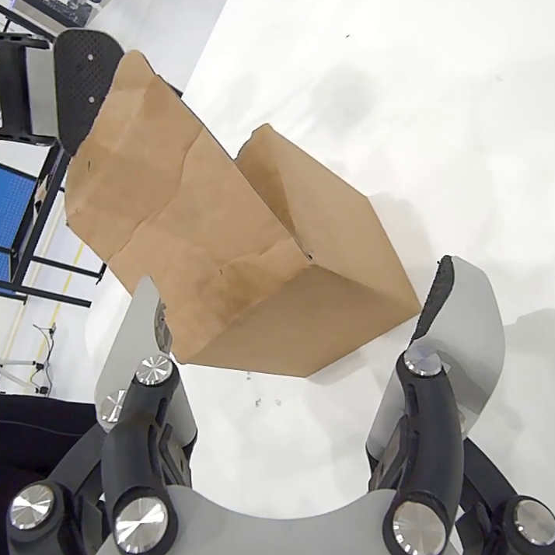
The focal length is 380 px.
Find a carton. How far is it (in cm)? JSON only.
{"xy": [254, 259], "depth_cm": 12.6}
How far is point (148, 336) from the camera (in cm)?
10.2
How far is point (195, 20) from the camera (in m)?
2.30
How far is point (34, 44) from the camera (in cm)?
16.5
